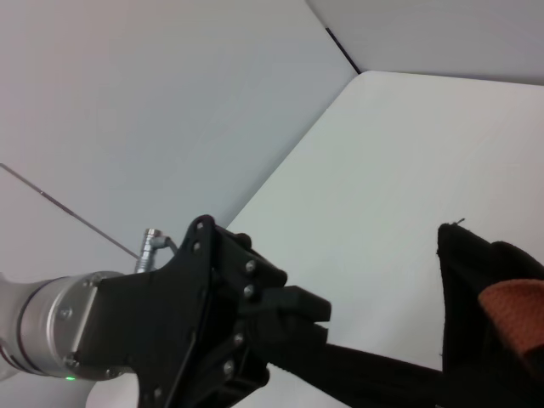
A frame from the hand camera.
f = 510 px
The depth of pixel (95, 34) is 58 centimeters.
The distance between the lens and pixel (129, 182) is 65 centimeters.
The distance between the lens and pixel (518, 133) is 47 centimeters.
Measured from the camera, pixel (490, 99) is 52 centimeters away.
